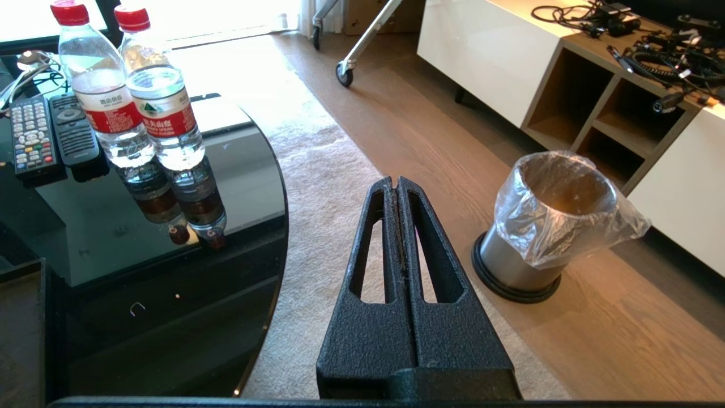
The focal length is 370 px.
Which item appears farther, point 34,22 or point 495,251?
point 34,22

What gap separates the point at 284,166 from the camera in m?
1.199

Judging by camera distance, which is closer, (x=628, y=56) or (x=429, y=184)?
(x=628, y=56)

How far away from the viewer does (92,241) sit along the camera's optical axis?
422mm

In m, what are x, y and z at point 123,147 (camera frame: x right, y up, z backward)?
(-0.306, 0.085, -0.473)

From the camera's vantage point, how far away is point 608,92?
0.936 metres

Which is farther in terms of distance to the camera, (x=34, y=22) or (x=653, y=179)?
(x=34, y=22)

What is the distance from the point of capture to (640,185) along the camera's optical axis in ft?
3.099

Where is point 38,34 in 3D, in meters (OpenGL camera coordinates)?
(-1.344, 0.748, -1.535)

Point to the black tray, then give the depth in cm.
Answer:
[22,340], 34.2 cm

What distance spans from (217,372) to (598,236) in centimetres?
70.2

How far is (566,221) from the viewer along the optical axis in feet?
2.244

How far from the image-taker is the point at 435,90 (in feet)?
5.280

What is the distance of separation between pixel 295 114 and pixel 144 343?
117.0 centimetres

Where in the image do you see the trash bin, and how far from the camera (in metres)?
[552, 226], 0.689 metres

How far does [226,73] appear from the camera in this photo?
5.226 feet

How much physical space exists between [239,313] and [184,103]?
0.259 meters

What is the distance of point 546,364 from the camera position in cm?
81.3

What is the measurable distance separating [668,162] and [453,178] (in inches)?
21.68
